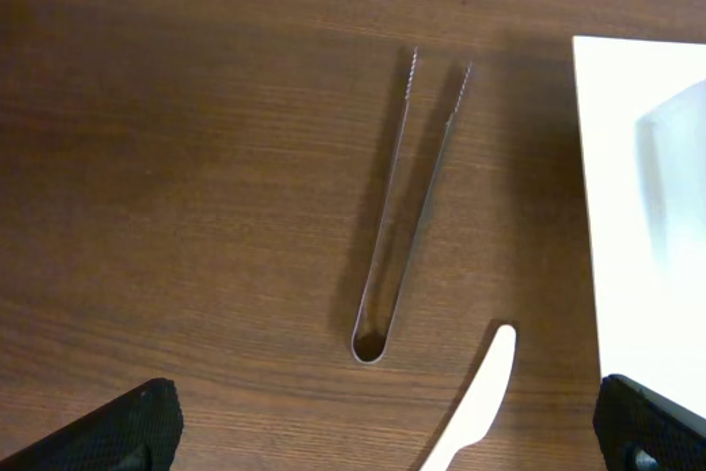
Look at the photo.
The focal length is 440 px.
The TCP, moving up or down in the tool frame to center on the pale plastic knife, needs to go 14.1 cm down.
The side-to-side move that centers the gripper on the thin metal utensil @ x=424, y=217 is 2.3 cm to the right.
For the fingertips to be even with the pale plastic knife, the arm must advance 12.8 cm.
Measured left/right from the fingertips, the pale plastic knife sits 5.3 cm to the right.
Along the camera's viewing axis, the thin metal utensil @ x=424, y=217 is 30.6 cm out.
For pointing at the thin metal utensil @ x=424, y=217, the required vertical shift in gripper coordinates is down.
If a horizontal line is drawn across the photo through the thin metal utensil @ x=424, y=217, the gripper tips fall below it.
